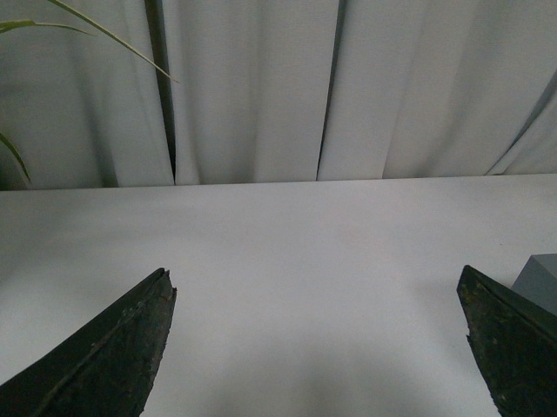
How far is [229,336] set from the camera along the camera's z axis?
30.4cm

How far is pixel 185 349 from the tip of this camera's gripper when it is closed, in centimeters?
22.9

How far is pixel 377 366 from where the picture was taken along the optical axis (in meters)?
0.284

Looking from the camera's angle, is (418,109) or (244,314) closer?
(244,314)

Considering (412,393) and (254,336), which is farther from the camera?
(254,336)

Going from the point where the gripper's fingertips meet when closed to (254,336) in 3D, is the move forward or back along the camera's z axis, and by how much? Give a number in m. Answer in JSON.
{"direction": "forward", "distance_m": 0.203}

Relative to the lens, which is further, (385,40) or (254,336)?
(385,40)

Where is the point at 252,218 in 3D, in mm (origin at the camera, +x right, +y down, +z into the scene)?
(-33, 7, 456)

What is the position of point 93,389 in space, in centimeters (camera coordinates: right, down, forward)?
(-3.5, 3.3, 6.5)

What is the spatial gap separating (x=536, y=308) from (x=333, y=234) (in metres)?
0.354

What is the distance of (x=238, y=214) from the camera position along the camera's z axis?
462 millimetres

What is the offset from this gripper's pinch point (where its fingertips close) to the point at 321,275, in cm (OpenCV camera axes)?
(3.7, 4.5, 27.0)

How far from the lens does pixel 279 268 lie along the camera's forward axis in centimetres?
37.9

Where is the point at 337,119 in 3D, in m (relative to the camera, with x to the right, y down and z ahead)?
(0.080, -0.128, 0.471)

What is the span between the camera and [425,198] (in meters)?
0.513

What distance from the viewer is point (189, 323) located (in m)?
0.314

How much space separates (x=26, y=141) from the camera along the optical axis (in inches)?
17.55

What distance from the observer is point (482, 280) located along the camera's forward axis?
0.293 feet

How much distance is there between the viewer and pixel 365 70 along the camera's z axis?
427 mm

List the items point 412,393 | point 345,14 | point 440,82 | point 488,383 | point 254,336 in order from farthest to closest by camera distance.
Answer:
point 440,82 → point 345,14 → point 254,336 → point 412,393 → point 488,383

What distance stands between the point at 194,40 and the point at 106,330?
1.323ft

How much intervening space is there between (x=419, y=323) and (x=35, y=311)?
0.356 metres

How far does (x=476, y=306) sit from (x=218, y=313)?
0.882ft

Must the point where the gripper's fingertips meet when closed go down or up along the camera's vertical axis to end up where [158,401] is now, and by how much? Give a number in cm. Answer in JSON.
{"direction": "down", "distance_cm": 11.9}

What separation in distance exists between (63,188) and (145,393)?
1.656 ft

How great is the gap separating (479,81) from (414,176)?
0.533 ft

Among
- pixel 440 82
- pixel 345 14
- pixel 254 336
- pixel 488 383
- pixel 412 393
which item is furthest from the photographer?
pixel 440 82
